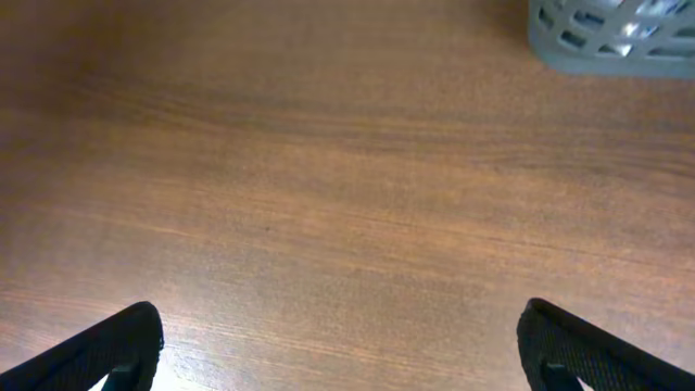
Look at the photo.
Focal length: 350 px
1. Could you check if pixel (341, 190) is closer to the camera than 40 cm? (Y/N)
Y
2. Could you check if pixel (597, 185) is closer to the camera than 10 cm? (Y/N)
N
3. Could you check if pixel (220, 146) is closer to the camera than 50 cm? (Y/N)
Y
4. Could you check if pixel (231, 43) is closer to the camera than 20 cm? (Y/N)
N
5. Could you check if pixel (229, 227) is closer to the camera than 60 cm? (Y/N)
Y
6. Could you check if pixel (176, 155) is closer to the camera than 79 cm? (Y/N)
Y
